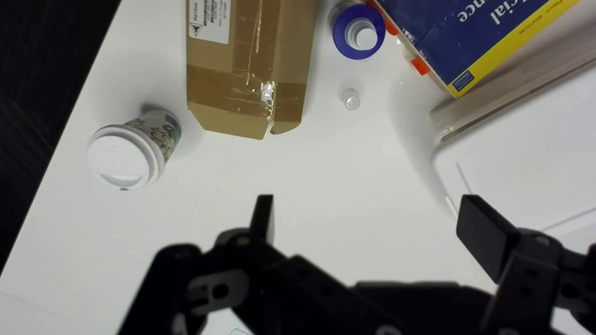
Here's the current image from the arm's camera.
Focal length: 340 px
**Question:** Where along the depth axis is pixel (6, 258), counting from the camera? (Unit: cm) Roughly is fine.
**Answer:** 163

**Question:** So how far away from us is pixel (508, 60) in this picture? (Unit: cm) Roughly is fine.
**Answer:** 46

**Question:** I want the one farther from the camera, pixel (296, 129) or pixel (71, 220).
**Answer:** pixel (71, 220)

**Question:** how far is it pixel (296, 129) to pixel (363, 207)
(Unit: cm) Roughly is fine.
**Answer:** 18

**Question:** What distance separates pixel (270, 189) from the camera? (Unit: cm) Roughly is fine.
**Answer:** 56

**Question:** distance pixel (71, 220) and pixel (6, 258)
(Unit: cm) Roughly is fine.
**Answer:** 148

